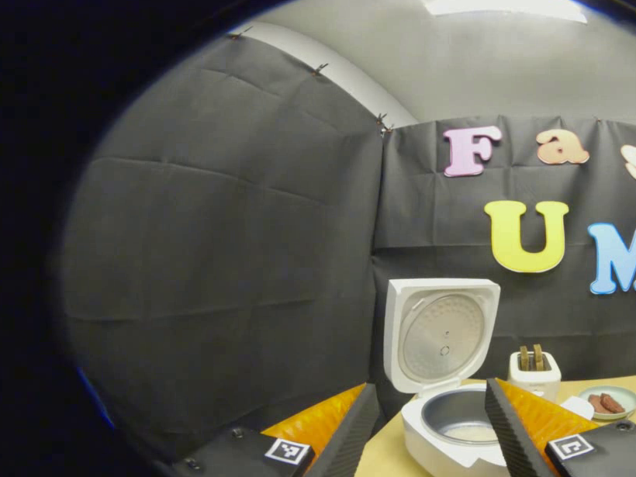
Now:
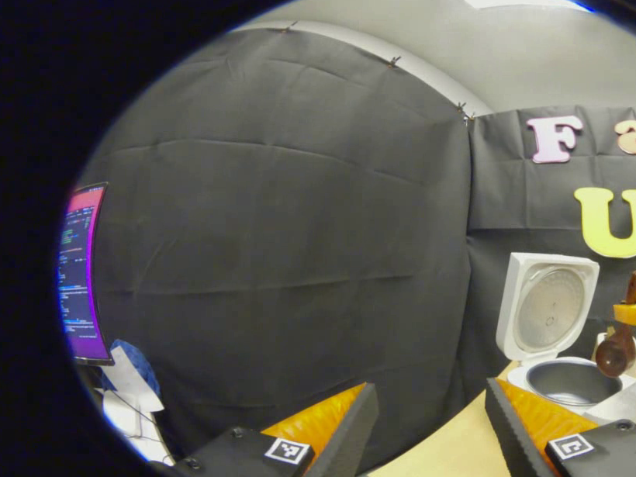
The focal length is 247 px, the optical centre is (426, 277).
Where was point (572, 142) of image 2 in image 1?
[487, 153]
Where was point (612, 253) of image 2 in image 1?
[523, 268]
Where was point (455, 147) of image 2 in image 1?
[367, 161]
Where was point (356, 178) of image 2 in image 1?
[249, 196]
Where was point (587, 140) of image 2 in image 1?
[504, 151]
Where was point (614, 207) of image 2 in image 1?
[527, 220]
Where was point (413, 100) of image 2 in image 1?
[326, 111]
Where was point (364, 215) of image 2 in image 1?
[255, 236]
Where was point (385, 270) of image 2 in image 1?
[278, 295]
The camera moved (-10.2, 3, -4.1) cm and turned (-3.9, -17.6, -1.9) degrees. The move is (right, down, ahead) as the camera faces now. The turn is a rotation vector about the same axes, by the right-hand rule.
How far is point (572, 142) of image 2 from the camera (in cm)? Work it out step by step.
Same point in image 1: (487, 153)
Lens distortion: too large to triangulate
Depth: about 87.7 cm
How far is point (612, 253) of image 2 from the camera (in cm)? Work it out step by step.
Same point in image 1: (523, 268)
Lens distortion: too large to triangulate
Depth: about 79.9 cm
